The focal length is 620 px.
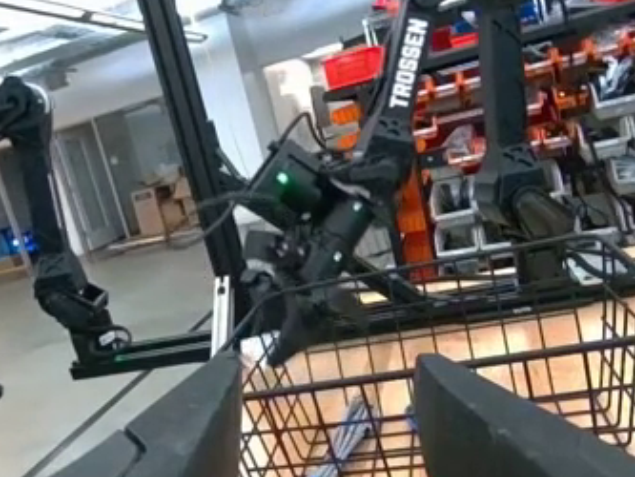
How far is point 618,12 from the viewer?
2148 millimetres

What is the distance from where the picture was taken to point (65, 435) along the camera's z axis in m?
2.723

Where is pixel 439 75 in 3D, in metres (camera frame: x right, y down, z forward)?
(0.416, -0.562, 2.211)

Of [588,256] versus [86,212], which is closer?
[588,256]

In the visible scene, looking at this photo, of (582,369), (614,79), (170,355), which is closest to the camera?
(582,369)

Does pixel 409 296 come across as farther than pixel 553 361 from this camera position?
Yes

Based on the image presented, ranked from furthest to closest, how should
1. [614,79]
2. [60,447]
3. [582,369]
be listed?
[60,447] → [614,79] → [582,369]

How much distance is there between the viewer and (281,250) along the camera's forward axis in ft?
2.135

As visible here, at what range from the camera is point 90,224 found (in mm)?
5022

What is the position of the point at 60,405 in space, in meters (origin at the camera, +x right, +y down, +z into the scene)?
(-1.365, 0.883, 3.112)

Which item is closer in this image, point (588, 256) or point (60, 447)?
point (588, 256)

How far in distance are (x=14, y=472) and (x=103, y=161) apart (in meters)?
3.042

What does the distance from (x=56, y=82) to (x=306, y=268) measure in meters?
5.010

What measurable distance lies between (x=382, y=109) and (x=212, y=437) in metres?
0.623

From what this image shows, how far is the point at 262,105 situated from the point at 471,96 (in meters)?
3.039

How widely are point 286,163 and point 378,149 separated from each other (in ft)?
0.320

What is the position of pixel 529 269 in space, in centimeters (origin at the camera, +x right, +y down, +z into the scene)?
(22.9, 3.5, 69.4)

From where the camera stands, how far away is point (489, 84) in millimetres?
688

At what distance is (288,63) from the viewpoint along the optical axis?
5006 mm

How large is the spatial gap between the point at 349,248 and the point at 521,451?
595 mm

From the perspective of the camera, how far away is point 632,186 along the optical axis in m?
2.126

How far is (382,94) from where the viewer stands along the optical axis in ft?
2.222

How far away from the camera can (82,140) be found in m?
4.970
